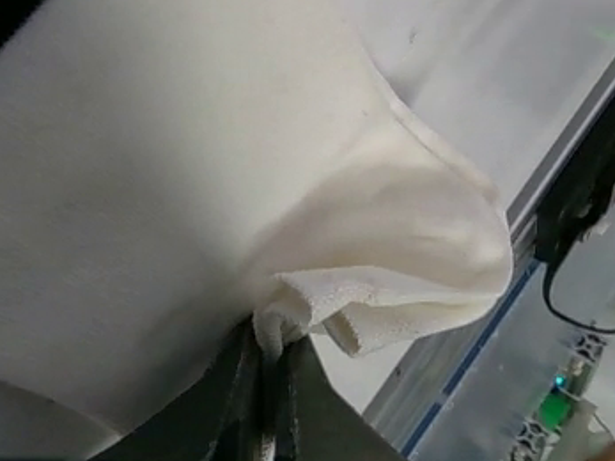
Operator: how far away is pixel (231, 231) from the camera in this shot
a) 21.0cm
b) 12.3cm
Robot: b)
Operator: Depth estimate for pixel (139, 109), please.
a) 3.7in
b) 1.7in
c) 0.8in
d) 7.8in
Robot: a)
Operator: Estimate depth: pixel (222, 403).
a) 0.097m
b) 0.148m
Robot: a)
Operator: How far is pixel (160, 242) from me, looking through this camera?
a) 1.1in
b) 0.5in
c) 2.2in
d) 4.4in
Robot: d)
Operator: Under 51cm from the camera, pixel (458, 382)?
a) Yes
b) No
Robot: a)
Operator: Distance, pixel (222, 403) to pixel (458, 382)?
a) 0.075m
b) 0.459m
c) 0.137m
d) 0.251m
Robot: d)
